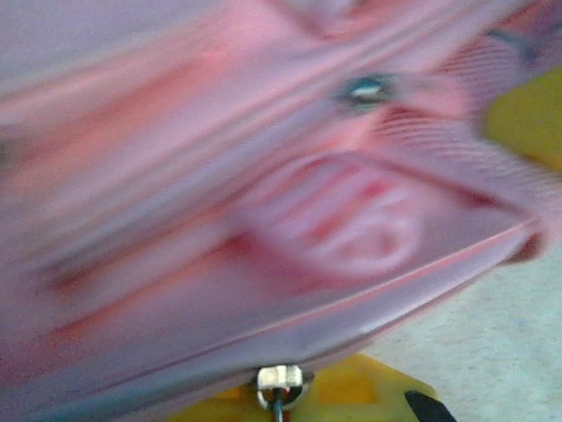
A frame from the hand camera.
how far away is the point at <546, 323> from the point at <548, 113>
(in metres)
0.345 m

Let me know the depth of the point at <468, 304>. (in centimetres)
30.6 cm

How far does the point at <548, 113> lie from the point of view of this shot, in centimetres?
9.9 cm

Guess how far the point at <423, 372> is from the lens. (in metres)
0.266 m

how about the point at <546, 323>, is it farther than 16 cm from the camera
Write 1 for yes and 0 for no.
1

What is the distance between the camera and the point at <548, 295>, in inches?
14.4 in

